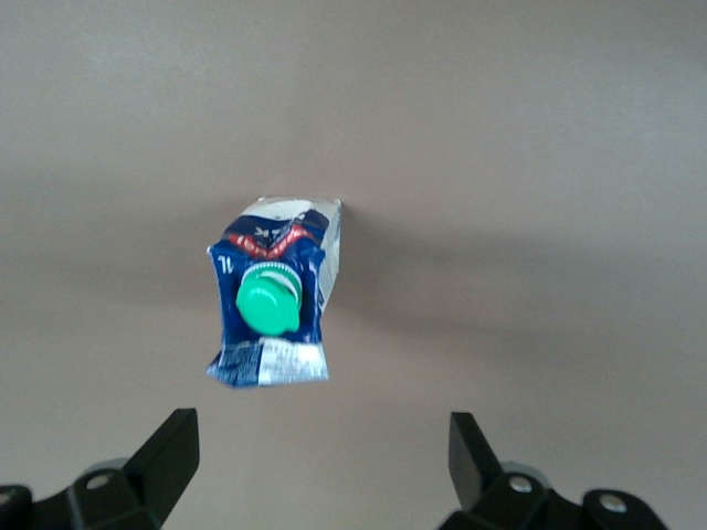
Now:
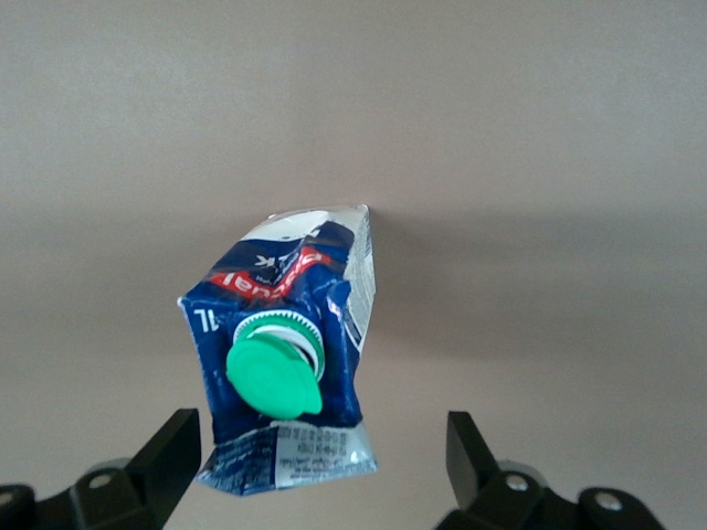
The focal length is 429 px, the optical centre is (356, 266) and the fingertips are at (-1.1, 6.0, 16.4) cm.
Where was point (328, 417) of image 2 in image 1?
[300, 338]
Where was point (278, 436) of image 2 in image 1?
[263, 350]
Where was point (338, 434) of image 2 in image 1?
[305, 351]
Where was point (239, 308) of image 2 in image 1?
[249, 259]
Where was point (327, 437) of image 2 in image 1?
[297, 353]
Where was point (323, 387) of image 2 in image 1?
[300, 315]
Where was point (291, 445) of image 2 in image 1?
[271, 357]
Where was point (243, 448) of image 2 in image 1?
[239, 356]
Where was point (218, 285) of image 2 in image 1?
[233, 243]
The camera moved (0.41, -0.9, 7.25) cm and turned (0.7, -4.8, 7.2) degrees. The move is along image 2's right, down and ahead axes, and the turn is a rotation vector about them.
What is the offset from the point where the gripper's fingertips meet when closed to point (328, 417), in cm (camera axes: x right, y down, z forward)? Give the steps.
In image 1: (300, 338)
Lens distortion: small
Corrected for the turn = (300, 338) rotated by (-0.7, 4.8, -7.2) degrees = (346, 347)
Disparity in y = 347 − 417 = -70 px
Pixels from centre = 347 − 266 = 81 px
Depth = (focal length × move down − pixels from centre × move ahead) ÷ disparity = (429 × (-0.9) − 81 × 7.25) ÷ (-70) = (-386.1 − 587.25) ÷ (-70) = -973.35 ÷ (-70) = 13.9 cm
Right of the camera = (x − centre x) × depth ÷ focal length = (328 − 356) × 13.9 ÷ 429 = -0.9 cm
Down from the camera = (y − centre y) × depth ÷ focal length = (417 − 266) × 13.9 ÷ 429 = 4.9 cm
Offset = (right, down, depth) − fingertips = (-0.9, 4.9, 13.9) − (-1.1, 6.0, 16.4) = (0.2, -1.1, -2.5) cm
If I closed now, would that point be between the fingertips? maybe
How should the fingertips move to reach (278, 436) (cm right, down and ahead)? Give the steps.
In image 1: (263, 350)
Lens distortion: small
Corrected for the turn = (263, 350) rotated by (-0.7, 4.8, -7.2) degrees = (311, 363)
Disparity in y = 363 − 436 = -73 px
Pixels from centre = 363 − 266 = 97 px
Depth = (focal length × move down − pixels from centre × move ahead) ÷ disparity = (429 × (-0.9) − 97 × 7.25) ÷ (-73) = (-386.1 − 703.25) ÷ (-73) = -1089.35 ÷ (-73) = 14.9 cm
Right of the camera = (x − centre x) × depth ÷ focal length = (278 − 356) × 14.9 ÷ 429 = -2.7 cm
Down from the camera = (y − centre y) × depth ÷ focal length = (436 − 266) × 14.9 ÷ 429 = 5.9 cm
Offset = (right, down, depth) − fingertips = (-2.7, 5.9, 14.9) − (-1.1, 6.0, 16.4) = (-1.6, -0.1, -1.5) cm
If I closed now, would that point be between the fingertips? yes
